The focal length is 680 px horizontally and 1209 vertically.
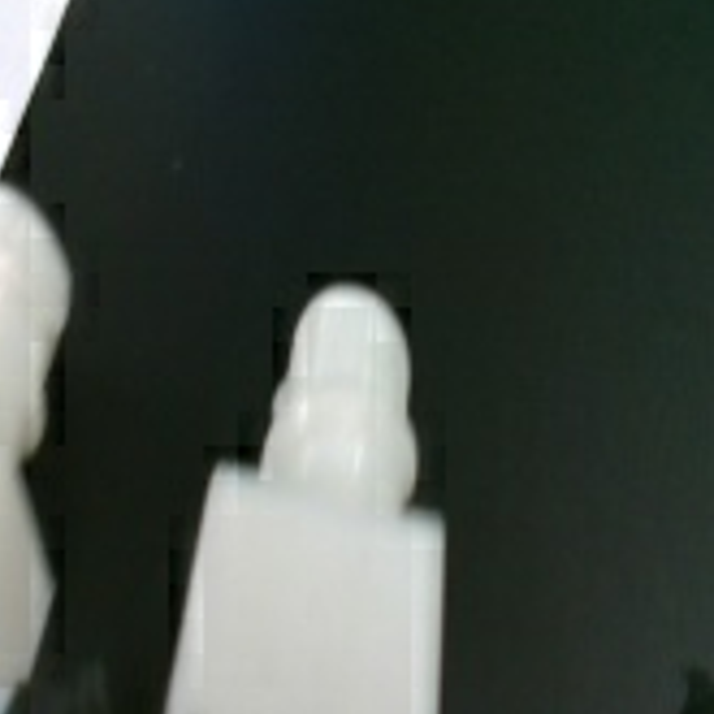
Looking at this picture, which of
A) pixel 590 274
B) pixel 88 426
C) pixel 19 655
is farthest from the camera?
pixel 590 274

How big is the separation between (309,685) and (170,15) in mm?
127

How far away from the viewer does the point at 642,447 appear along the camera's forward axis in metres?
0.13

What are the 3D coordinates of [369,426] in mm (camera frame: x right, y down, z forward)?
(2, 6, 101)

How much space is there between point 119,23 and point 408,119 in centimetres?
7.5

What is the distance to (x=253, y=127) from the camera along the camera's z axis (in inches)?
6.35

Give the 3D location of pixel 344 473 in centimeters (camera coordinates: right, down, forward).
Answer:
(-0.2, 0.9, 9.7)

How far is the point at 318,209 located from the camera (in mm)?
152

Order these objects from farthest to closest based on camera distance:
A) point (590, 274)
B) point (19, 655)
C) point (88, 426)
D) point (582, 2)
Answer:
point (582, 2) > point (590, 274) > point (88, 426) > point (19, 655)

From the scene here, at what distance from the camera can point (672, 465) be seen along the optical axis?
132 mm

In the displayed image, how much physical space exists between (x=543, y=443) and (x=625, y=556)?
0.02 metres

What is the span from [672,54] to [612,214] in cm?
4.3

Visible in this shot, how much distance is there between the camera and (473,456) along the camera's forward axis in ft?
0.42

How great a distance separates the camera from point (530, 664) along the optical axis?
11.4cm

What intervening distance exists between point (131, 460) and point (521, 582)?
0.234ft

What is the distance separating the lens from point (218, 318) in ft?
0.46

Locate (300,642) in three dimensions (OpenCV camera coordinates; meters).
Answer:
(-0.007, 0.019, 0.081)

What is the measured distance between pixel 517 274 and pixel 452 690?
58 millimetres

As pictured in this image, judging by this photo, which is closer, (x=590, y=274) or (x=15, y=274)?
(x=15, y=274)

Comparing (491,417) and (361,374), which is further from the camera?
(491,417)

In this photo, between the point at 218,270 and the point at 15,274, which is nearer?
the point at 15,274

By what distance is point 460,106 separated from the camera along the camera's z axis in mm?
169

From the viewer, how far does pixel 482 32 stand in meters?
0.18
